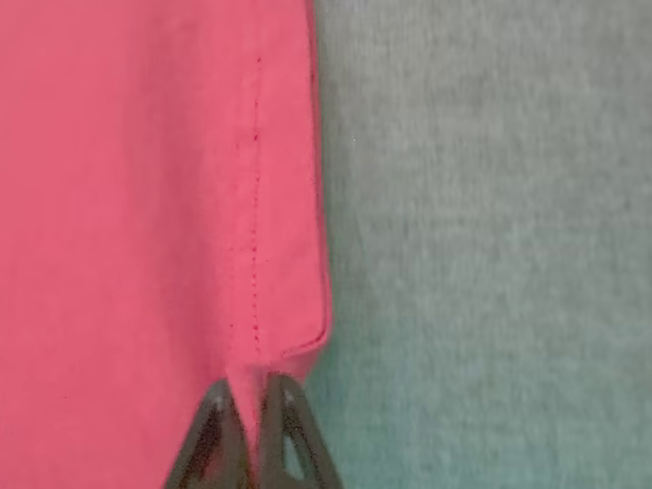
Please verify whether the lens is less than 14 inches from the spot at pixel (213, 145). Yes
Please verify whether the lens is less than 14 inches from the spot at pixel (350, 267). Yes
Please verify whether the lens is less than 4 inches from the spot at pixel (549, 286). No
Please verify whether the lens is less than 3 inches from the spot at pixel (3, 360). No
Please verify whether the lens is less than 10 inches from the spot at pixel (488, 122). Yes
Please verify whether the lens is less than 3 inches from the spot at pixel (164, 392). No
